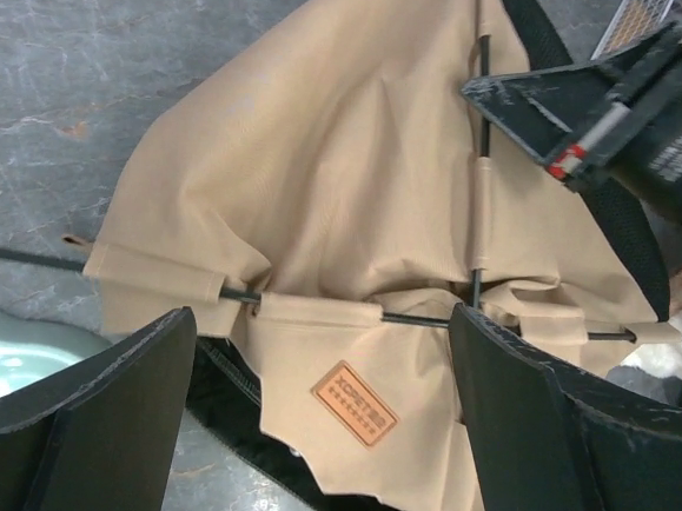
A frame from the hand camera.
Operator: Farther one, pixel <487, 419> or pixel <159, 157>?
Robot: Pixel <159, 157>
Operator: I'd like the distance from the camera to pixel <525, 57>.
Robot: 365 mm
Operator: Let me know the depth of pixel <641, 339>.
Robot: 417 mm
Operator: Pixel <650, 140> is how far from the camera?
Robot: 270 mm
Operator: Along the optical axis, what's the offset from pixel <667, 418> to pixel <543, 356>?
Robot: 30 mm
